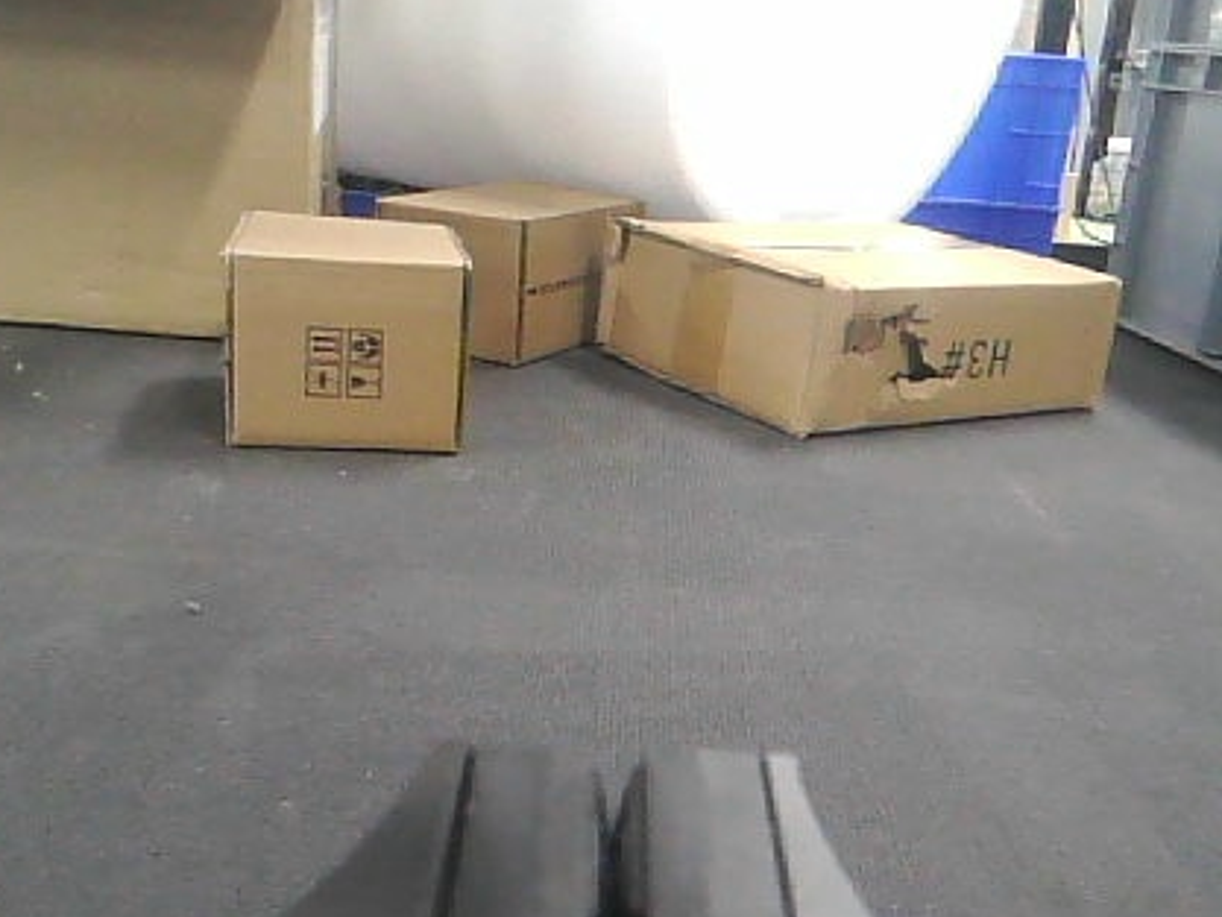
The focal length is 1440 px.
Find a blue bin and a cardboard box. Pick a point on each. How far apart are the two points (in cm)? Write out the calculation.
Blue bin: at (997, 191), depth ≈ 140.3 cm
Cardboard box: at (827, 326), depth ≈ 80.9 cm
Difference in the image plane ≈ 34.1 cm
Depth difference = 140.3 − 80.9 = 59.4 cm
Straight-line distance = √(difference in the image plane² + depth difference²) = √(34.1² + 59.4²) = 68.5 cm
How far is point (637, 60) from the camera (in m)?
0.977
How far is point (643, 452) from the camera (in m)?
0.771
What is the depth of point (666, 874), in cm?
9.8
